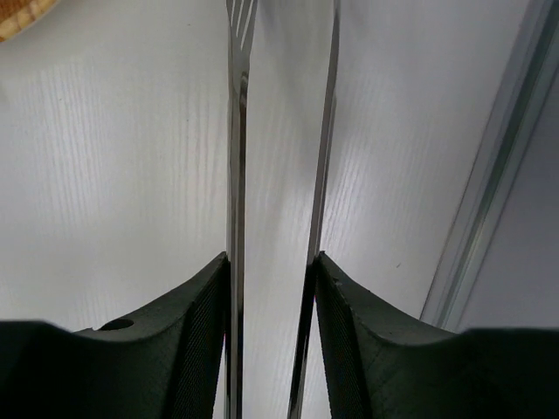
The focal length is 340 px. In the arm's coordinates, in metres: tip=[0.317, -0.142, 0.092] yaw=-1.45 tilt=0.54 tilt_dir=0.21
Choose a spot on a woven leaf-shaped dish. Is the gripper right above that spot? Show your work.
Woven leaf-shaped dish: at (18, 13)
Where the gripper would land: (279, 204)
Error right in the image ≈ -0.124 m
Error up in the image ≈ 0.104 m
Image right, in the arm's axes = (cos(yaw), sin(yaw)) = (cos(-1.45), sin(-1.45)) = (0.121, -0.993)
Image up, in the arm's axes = (-sin(yaw), cos(yaw)) = (0.993, 0.121)
Move = error right × image right + error up × image up = -0.124 × (0.121, -0.993) + 0.104 × (0.993, 0.121) = (0.088, 0.136) m
Target = tip + move = (0.317, -0.142) + (0.088, 0.136) = (0.405, -0.006) m
Distance to move = √(0.088² + 0.136²) = 0.162 m
Lined up (within 0.02 m)? 0.162 ≥ 0.02, so no
